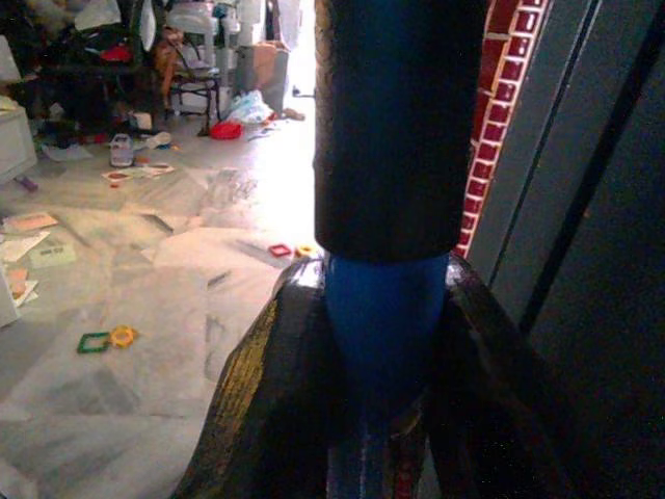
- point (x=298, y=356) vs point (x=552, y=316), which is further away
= point (x=552, y=316)
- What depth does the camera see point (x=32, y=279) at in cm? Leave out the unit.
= 127.6
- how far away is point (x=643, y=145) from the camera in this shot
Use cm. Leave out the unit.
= 35.6
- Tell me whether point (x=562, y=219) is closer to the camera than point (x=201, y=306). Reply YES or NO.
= YES
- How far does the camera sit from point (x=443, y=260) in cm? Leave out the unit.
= 6.2
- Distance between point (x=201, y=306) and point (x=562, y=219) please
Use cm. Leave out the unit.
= 105.8
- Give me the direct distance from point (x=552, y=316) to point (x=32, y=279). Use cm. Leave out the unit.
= 140.9
